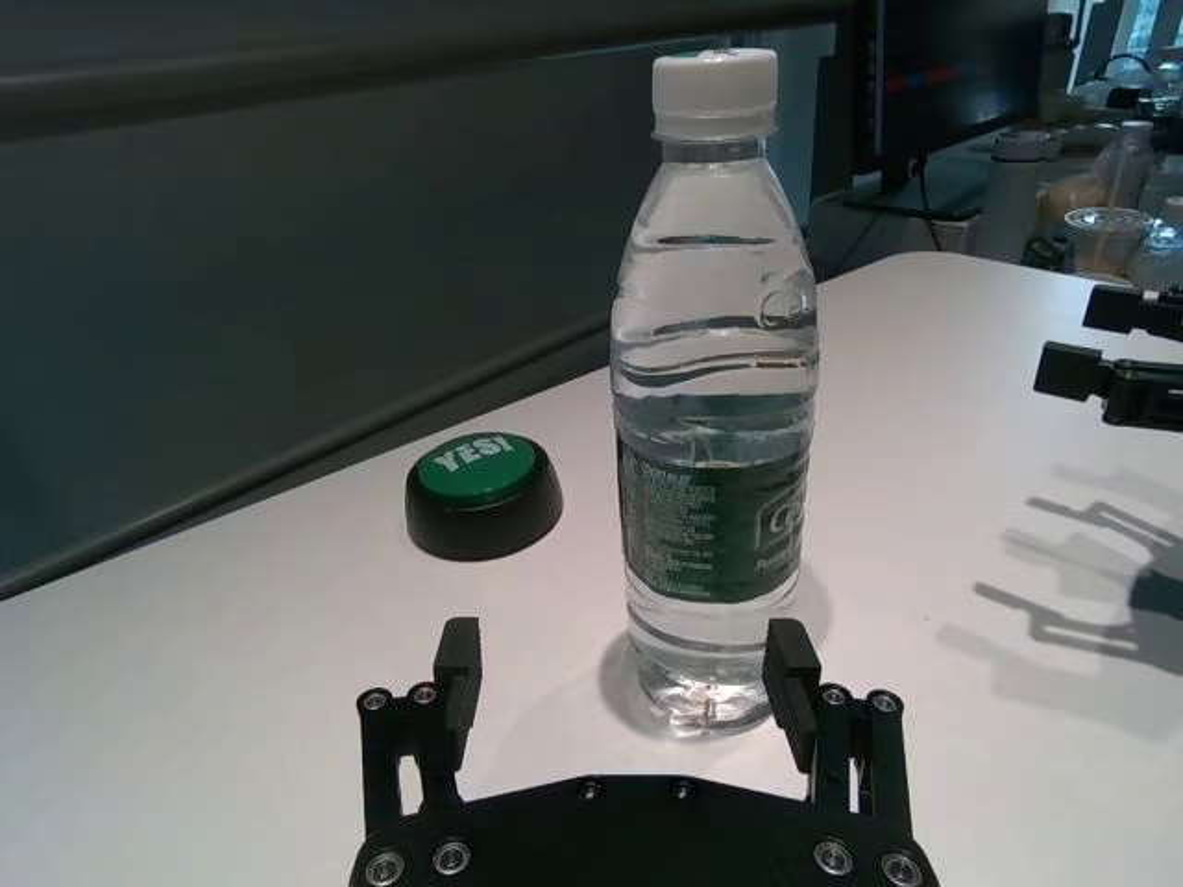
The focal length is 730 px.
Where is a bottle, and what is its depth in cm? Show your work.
Pixel: (716, 309)
Opposite edges: (614, 389), (814, 389)
Size in pixels = 814 - 614 = 200 px
Actual size ≈ 5.8 cm
Depth = focal length · actual size / size in pixels = 730 · 5.8 / 200 = 21.2 cm
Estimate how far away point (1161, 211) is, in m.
1.005
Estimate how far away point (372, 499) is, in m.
0.422
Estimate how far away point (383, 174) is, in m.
0.693
